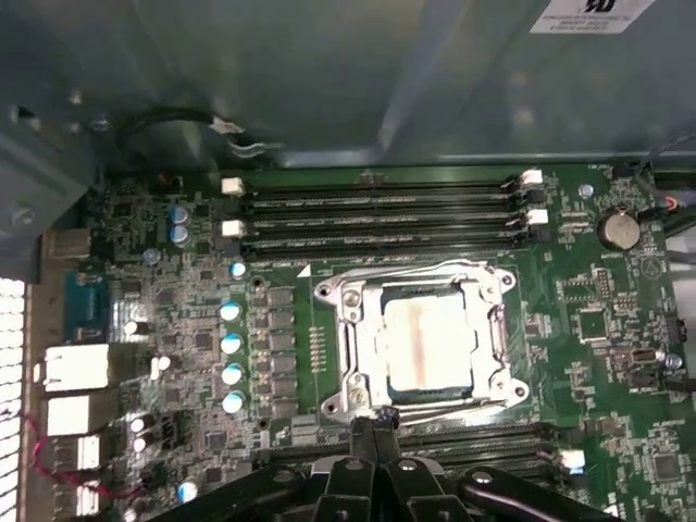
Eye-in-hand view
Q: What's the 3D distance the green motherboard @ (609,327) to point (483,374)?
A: 7.8 cm
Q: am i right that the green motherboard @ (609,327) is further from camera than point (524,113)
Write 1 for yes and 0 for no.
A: 1
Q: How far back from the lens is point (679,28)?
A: 13.3 cm
